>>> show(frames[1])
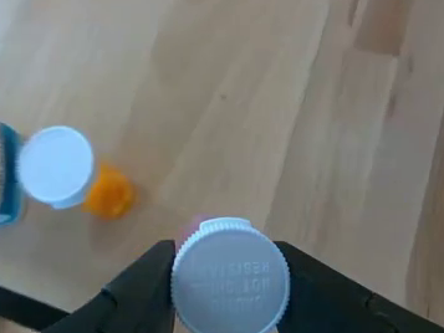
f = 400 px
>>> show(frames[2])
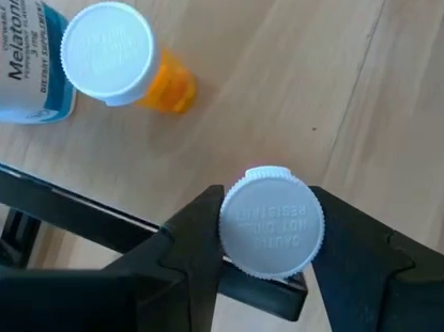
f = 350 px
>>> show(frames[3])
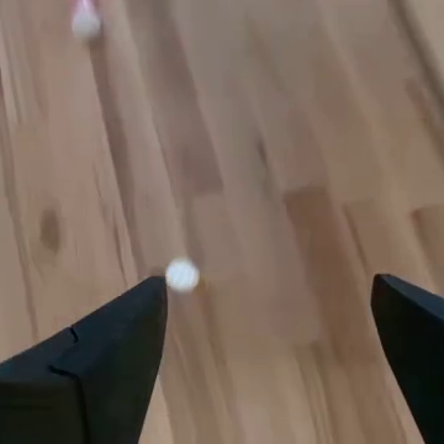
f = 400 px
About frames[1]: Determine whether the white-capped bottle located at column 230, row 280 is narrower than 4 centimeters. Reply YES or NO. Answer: YES
